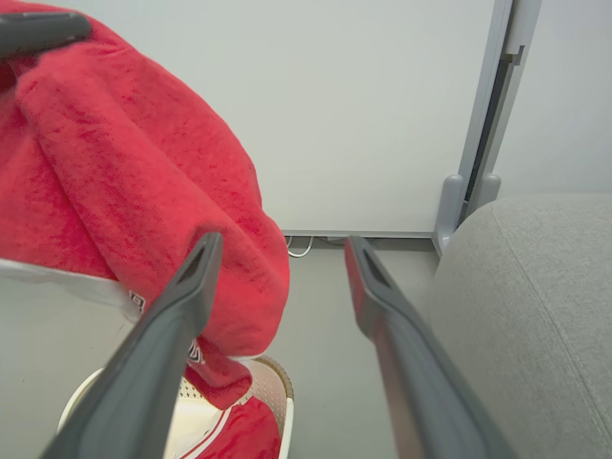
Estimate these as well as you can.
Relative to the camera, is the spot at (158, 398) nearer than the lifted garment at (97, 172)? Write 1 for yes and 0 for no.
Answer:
1
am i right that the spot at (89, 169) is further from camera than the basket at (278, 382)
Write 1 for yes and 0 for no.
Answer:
0
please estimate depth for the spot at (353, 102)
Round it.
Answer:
65 cm
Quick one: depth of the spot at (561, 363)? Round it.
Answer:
25 cm
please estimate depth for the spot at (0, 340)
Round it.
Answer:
68 cm
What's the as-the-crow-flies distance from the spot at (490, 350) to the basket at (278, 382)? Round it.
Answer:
28 cm
